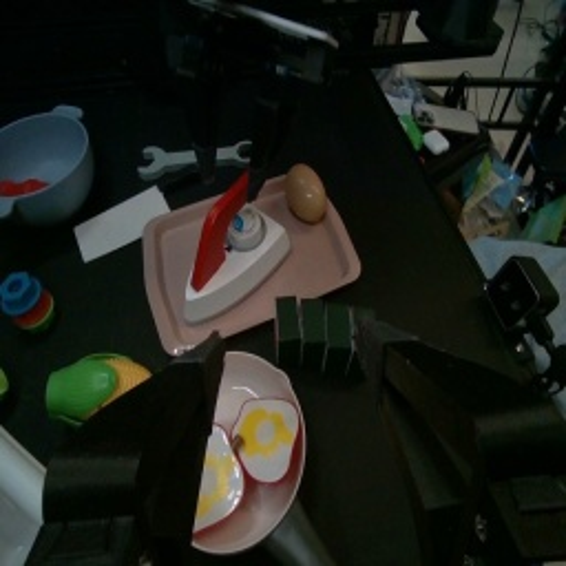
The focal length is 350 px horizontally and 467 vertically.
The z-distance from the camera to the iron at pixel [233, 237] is 35.2 centimeters.
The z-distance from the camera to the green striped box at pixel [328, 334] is 29.7 centimeters.
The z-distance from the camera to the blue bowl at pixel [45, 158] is 42.8 centimeters.
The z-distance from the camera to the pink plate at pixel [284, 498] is 24.3 centimeters.
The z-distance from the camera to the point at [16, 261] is 37.4 centimeters.
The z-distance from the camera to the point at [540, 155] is 70.2 centimeters.
